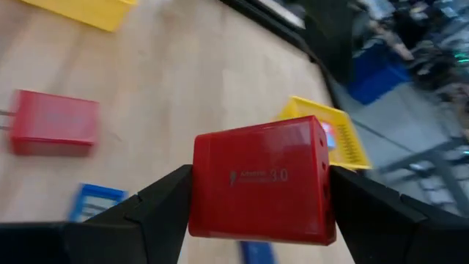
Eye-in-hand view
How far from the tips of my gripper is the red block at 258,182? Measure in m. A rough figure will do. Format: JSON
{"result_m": 0.02}

